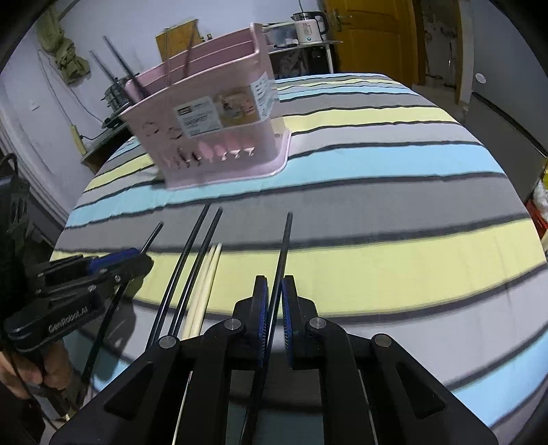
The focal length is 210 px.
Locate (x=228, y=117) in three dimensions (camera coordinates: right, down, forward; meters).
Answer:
(-0.035, -0.089, 0.149)

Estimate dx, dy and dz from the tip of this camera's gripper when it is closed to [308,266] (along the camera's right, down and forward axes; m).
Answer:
(0.021, -0.013, 0.000)

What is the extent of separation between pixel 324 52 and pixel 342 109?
139.6cm

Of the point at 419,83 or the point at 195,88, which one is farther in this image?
the point at 419,83

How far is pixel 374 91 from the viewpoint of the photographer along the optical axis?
26.0 cm

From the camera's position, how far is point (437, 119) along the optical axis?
18.0 centimetres

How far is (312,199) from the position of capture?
0.524ft

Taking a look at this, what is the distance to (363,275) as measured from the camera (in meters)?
0.116

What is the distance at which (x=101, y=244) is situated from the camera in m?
0.204

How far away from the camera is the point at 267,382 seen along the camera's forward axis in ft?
0.306

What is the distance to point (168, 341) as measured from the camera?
64 mm

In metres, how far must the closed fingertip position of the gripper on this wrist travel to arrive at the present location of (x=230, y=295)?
0.030

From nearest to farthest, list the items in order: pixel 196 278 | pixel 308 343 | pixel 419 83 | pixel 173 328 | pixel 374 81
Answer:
pixel 308 343
pixel 173 328
pixel 196 278
pixel 374 81
pixel 419 83

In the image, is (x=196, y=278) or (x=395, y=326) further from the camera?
(x=196, y=278)

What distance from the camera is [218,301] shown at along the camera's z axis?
0.131m

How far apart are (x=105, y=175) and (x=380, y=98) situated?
0.546 meters

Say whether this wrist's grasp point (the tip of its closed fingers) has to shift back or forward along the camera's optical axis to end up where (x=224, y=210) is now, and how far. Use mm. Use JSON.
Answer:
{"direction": "forward", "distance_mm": 49}

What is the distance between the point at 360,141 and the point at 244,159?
0.386ft

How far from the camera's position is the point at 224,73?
0.381ft

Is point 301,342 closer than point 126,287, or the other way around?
point 301,342

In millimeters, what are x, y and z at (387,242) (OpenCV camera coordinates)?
(75, 8, 123)

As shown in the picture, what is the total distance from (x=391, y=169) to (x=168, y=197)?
0.740ft

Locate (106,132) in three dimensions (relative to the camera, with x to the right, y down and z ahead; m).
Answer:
(-1.153, -0.673, 0.998)

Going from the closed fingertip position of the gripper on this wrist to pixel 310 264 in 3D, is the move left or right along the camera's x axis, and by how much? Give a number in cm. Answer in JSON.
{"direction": "right", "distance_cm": 2.2}

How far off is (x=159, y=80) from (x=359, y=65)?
160.5 centimetres

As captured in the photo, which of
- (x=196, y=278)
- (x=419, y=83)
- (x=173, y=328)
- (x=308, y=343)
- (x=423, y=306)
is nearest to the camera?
(x=308, y=343)
